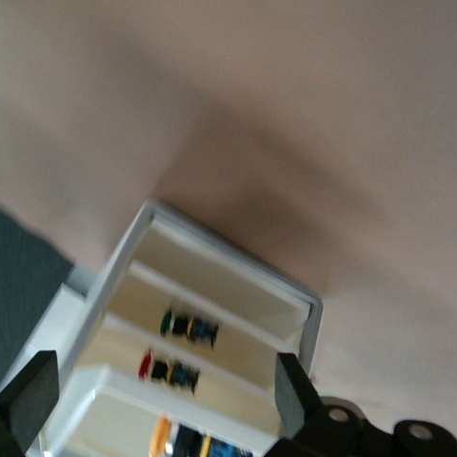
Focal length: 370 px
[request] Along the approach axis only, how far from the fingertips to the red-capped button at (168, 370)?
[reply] Approx. 298 millimeters.
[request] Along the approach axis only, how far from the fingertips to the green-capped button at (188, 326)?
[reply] Approx. 337 millimeters.
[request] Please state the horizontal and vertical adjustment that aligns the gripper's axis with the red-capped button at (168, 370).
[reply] Left 18 millimeters, down 142 millimeters.
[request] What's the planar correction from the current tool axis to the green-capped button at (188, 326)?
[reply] Right 9 millimeters, down 97 millimeters.
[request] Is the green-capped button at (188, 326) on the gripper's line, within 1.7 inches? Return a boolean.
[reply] false
